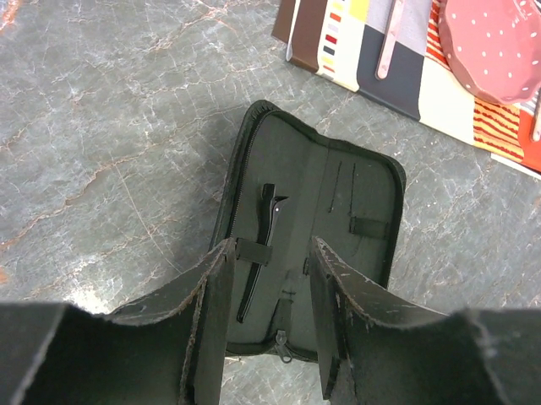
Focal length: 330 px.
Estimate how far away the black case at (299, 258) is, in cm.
31.5
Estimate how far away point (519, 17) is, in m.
0.473
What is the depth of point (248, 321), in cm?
29.2
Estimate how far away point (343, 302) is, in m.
0.082
